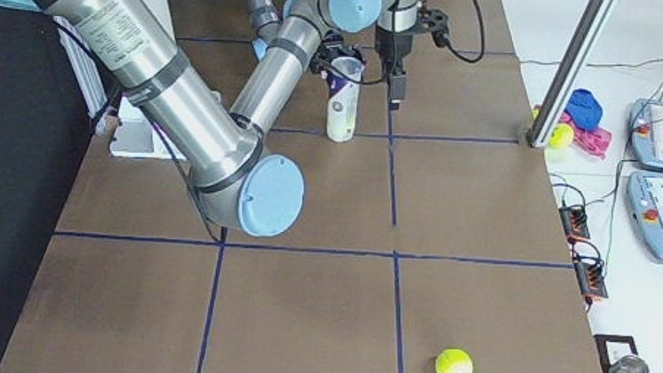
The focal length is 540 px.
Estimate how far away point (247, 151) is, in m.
0.738
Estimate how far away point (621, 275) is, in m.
1.333
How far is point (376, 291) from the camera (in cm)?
118.0
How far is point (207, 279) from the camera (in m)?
1.194
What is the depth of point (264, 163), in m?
0.741
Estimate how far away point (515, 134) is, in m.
1.463
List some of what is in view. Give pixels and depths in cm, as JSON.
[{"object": "blue cloth", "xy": [583, 106], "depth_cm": 167.1}, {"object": "pink cloth", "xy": [597, 141], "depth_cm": 157.3}, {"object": "small metal cup", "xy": [627, 372], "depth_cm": 107.9}, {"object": "spare tennis ball on desk", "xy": [562, 135], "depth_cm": 154.8}, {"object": "Wilson tennis ball", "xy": [453, 366], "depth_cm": 102.0}]
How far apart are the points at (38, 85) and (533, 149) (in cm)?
126.1
